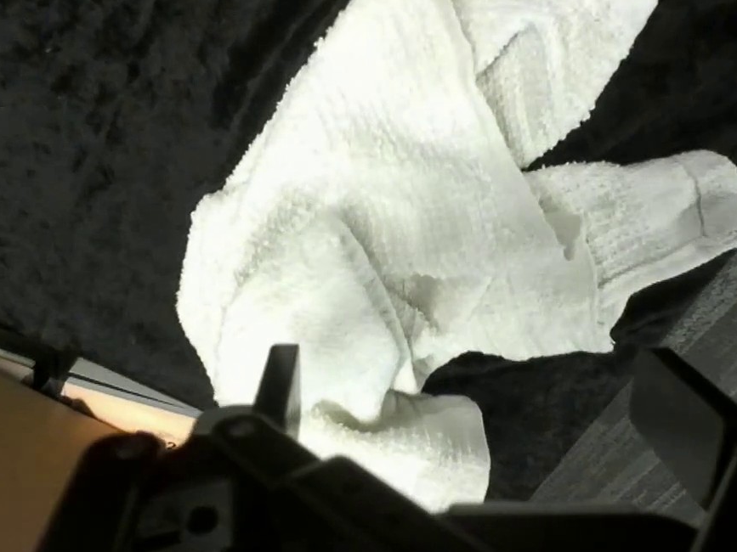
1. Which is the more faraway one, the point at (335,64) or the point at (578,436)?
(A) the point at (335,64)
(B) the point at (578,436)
(B)
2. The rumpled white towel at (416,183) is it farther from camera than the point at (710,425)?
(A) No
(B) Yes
(B)
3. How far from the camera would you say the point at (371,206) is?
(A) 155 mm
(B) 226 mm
(B)
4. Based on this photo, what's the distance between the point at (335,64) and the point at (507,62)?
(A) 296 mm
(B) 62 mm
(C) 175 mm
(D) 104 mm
(B)
